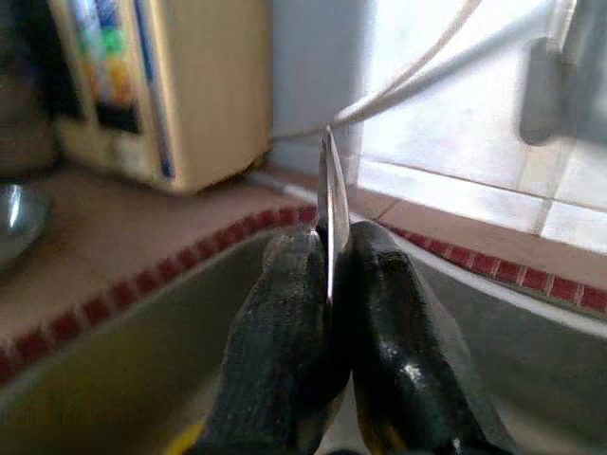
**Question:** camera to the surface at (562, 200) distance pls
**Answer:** 32.9 centimeters

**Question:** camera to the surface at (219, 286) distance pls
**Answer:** 34.0 centimeters

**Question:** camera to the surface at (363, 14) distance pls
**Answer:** 36.3 centimeters

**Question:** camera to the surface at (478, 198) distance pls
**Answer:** 36.7 centimeters

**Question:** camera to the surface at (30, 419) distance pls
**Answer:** 22.2 centimeters

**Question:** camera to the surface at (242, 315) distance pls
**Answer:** 6.3 centimeters

